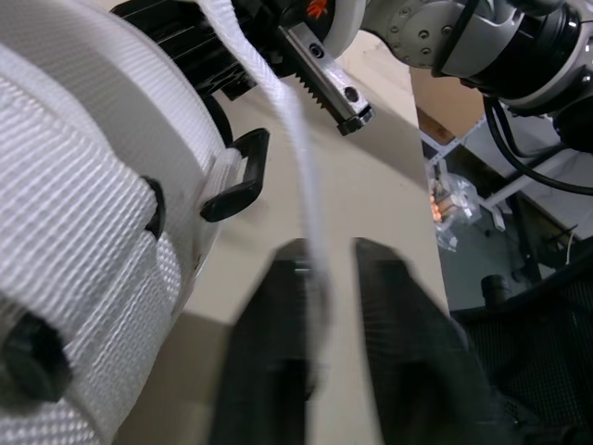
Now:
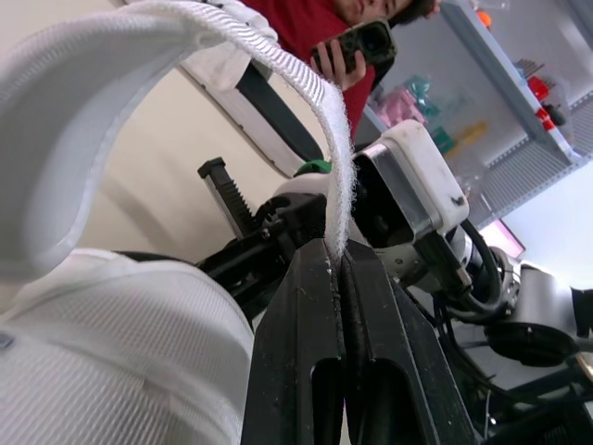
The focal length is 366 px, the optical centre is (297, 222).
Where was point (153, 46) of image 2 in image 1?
out of view
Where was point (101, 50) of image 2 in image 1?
out of view
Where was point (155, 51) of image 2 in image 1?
out of view
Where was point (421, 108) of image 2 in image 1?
out of view
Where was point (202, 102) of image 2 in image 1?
out of view
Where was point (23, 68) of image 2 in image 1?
out of view
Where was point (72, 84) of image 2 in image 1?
out of view
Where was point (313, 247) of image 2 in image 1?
on the gripper
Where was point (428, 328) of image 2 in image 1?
on the gripper
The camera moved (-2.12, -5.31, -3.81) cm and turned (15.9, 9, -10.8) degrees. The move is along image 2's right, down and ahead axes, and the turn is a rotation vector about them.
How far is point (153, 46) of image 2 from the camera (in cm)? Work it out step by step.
Same point in image 1: out of view, so can't triangulate
Depth by eye ≈ 7.5 cm
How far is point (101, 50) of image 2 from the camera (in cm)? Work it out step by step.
Same point in image 1: out of view, so can't triangulate
Depth by eye ≈ 7.3 cm
